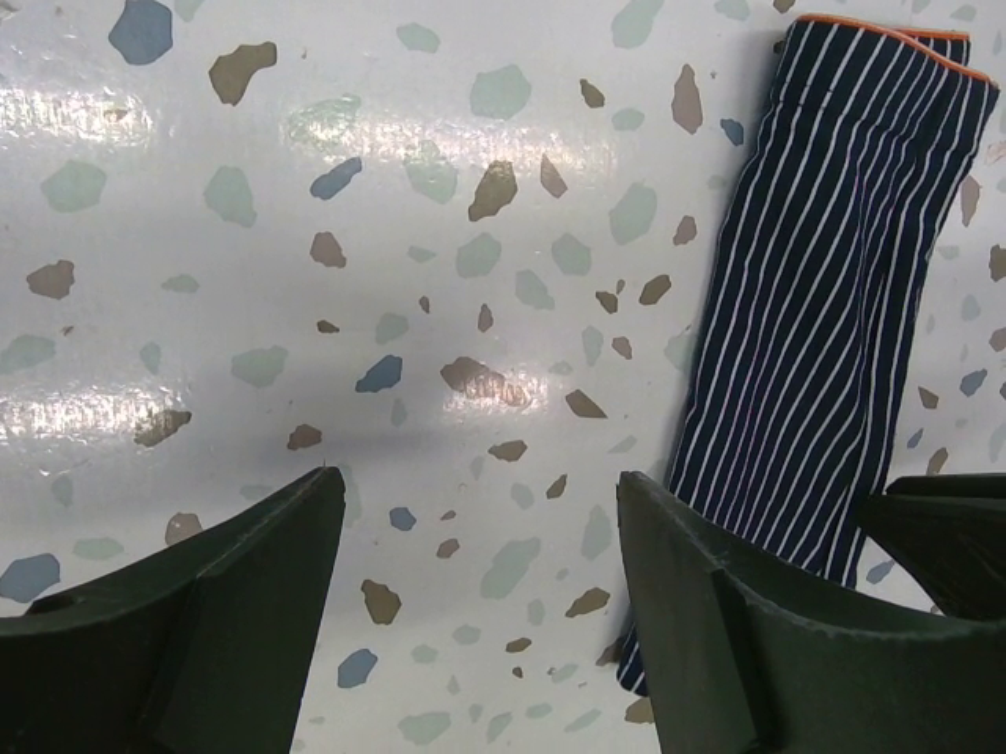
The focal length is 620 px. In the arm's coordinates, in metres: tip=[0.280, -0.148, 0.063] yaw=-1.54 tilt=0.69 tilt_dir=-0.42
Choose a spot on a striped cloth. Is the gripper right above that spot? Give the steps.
Striped cloth: pixel (874, 118)
Spot straight below the gripper: (429, 422)
Error right in the image ≈ 0.156 m
Error up in the image ≈ 0.100 m
Image right, in the arm's axes = (cos(yaw), sin(yaw)) = (cos(-1.54), sin(-1.54)) = (0.031, -1.000)
Image up, in the arm's axes = (-sin(yaw), cos(yaw)) = (1.000, 0.031)
Move = error right × image right + error up × image up = 0.156 × (0.031, -1.000) + 0.100 × (1.000, 0.031) = (0.105, -0.153) m
Goal = tip + move = (0.280, -0.148) + (0.105, -0.153) = (0.385, -0.301) m
Distance to move = √(0.105² + (-0.153)²) = 0.186 m
Lined up (within 0.02 m)? 0.186 ≥ 0.02, so no
